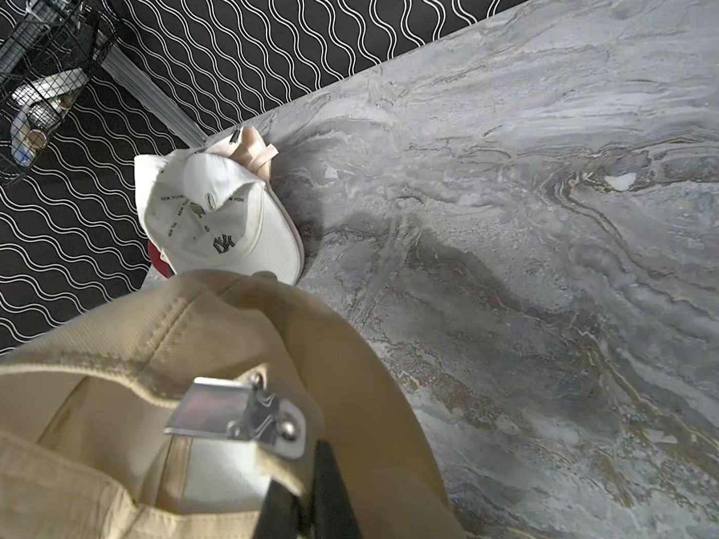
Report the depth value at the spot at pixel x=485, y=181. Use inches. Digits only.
16.6
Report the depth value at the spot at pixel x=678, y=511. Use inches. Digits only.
10.0
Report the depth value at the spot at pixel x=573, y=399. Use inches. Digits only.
11.8
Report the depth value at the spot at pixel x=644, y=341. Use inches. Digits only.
11.7
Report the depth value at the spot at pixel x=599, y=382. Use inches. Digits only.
11.7
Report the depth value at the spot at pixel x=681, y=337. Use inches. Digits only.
11.4
